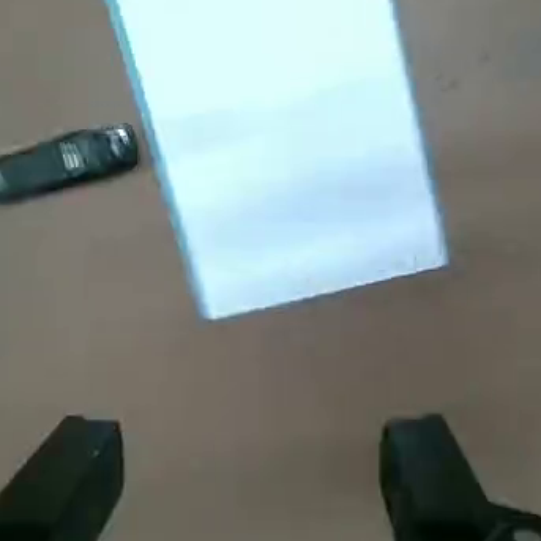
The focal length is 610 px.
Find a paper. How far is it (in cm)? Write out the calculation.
Location: (276, 106)
Opposite edges: (146, 137), (407, 76)
Size in pixels = sqrt((407 - 146)^2 + (137 - 76)^2) = 268 px
Real size ≈ 22.1 cm
Depth = focal length * real size / size in pixels = 610 * 22.1 / 268 = 50.3 cm
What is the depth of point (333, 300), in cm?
53.4
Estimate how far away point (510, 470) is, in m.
0.56
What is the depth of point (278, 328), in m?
0.54
